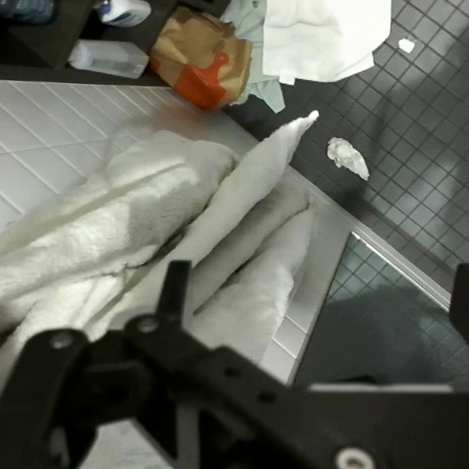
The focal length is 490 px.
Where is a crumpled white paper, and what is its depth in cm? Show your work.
Location: (347, 159)
Opposite edges: (329, 140), (368, 179)
Apparent span = sqrt((368 - 329)**2 + (179 - 140)**2) = 55 px
Real span ~ 16.2 cm
Depth = focal length * real span / apparent span = 490 * 16.2 / 55 = 144.3 cm
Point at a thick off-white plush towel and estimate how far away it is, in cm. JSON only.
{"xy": [94, 231], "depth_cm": 30.3}
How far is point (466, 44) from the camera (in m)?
1.248
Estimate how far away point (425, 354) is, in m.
1.422
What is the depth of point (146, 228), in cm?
35.8
